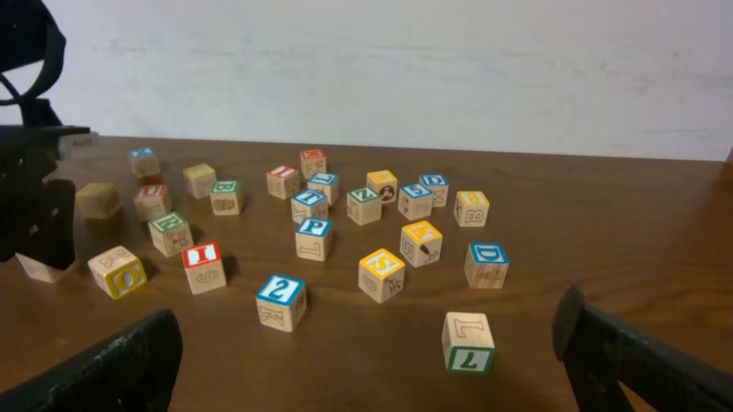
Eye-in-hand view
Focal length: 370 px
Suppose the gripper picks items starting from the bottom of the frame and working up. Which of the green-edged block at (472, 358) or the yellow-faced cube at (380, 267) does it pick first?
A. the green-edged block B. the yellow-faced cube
A

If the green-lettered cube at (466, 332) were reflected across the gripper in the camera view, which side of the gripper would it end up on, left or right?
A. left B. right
A

